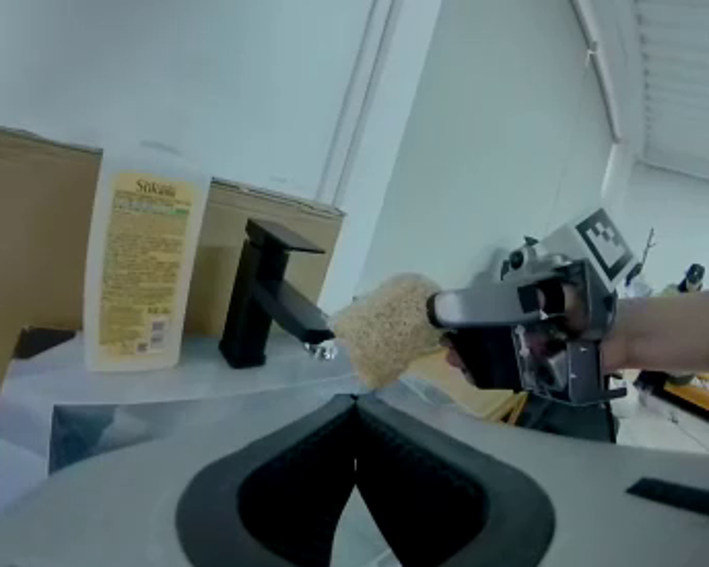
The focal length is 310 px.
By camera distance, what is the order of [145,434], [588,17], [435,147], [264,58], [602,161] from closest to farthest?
1. [145,434]
2. [264,58]
3. [435,147]
4. [588,17]
5. [602,161]

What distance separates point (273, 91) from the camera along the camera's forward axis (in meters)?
0.364

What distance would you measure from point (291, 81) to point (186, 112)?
152mm

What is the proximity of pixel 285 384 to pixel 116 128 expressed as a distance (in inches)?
14.09

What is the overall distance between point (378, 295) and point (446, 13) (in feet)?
2.847

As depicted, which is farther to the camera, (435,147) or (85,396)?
(435,147)

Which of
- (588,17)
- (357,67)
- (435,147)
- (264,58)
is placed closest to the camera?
(264,58)

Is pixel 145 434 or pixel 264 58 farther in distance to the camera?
pixel 264 58

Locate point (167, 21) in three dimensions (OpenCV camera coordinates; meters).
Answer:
(-0.217, -0.293, 0.247)

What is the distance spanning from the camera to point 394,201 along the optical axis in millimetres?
813

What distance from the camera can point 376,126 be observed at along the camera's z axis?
0.464 m

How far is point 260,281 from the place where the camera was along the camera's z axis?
1.056 feet

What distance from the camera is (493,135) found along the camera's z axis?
3.185ft

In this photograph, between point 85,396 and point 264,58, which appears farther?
point 264,58

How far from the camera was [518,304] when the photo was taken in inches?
7.88

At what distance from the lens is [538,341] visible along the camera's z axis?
0.232 m

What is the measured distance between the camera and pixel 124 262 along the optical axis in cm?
23.1

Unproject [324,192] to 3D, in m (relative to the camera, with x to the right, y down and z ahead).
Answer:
(-0.048, -0.145, 0.480)

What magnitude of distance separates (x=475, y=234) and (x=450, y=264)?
163 millimetres

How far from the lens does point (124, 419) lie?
25.3 centimetres

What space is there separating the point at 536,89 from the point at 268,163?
1.274 meters

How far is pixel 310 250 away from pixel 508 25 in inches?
45.24

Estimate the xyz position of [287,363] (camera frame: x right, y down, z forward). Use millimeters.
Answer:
(-87, 106, 399)
